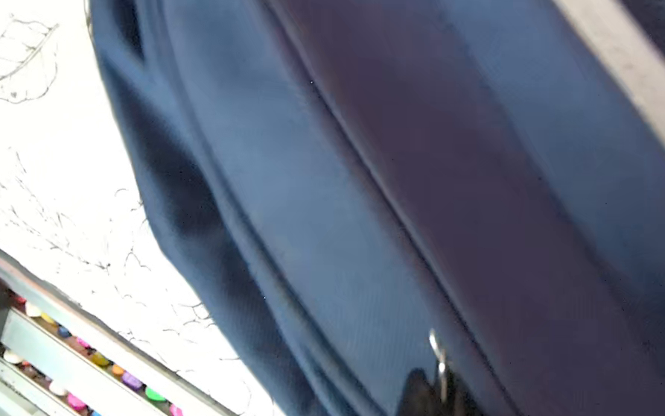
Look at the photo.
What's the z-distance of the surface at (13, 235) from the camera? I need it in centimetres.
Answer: ~32.0 cm
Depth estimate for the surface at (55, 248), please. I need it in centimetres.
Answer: ~30.9 cm
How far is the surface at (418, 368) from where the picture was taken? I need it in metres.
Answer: ~0.109 m
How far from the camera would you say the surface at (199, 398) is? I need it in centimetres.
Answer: ~29.0 cm
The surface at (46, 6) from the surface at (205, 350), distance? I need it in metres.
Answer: ~0.180 m
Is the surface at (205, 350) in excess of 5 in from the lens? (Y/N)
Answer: Y
